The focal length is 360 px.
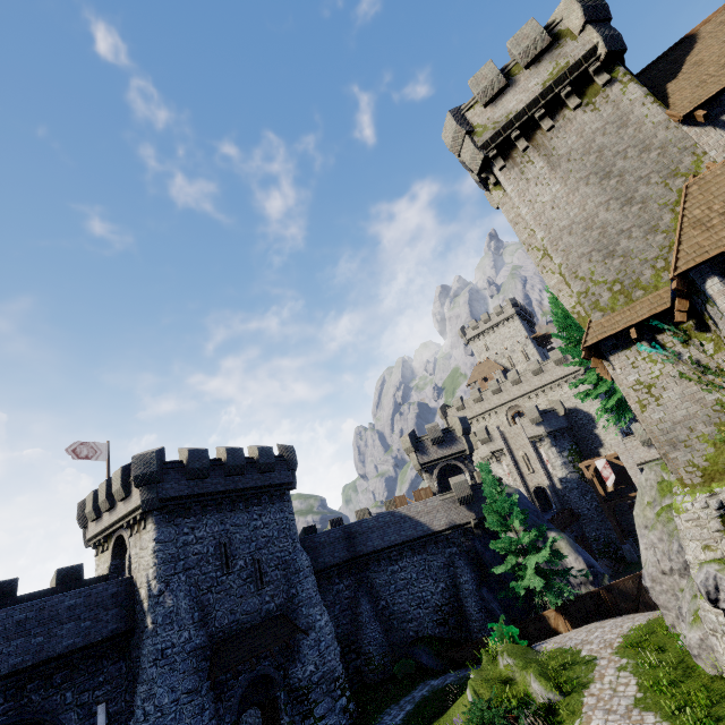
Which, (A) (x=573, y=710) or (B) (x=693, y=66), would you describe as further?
(B) (x=693, y=66)

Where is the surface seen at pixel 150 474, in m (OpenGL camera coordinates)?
(-12.08, -6.35, -20.62)

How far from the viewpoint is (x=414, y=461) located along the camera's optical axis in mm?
36188

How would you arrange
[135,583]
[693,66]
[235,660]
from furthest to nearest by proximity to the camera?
[135,583]
[235,660]
[693,66]

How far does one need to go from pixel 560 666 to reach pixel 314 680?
567 inches

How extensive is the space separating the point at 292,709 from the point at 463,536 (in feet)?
52.7

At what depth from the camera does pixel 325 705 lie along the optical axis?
21.2 meters

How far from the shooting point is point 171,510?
2092 cm

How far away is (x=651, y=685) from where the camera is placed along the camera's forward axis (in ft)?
39.1

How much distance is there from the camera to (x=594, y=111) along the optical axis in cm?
1552

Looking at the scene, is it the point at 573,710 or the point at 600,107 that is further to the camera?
the point at 600,107

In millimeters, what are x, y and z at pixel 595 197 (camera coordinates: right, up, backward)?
(9628, 6817, -14992)

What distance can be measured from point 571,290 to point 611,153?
5.75 meters

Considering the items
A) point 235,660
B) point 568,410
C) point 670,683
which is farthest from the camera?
point 568,410

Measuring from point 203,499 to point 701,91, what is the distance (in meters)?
30.2

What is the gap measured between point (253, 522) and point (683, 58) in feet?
108

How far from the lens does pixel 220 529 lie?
22.7 meters

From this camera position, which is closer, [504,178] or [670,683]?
[670,683]

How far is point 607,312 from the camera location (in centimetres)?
1411

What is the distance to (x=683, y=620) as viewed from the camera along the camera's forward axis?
13.1 m

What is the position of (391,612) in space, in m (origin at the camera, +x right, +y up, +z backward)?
(2.28, -19.72, -28.62)

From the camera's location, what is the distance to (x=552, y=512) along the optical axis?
4147cm

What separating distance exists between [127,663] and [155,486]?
9015 millimetres
